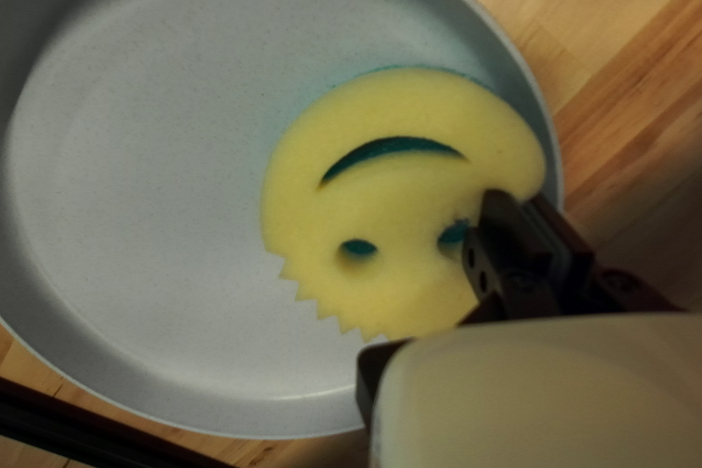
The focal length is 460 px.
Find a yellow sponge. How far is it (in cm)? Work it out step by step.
Position in the image: (407, 199)
Edges: (326, 317), (457, 74)
Size in pixels = √((457 - 326)² + (317 - 74)²) = 276 px
Physical size ≈ 9.5 cm
Distance from the camera = focal length × physical size / size in pixels = 460 × 9.5 / 276 = 15.8 cm
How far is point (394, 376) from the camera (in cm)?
7.4
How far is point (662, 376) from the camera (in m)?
0.067
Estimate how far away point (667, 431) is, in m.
0.060
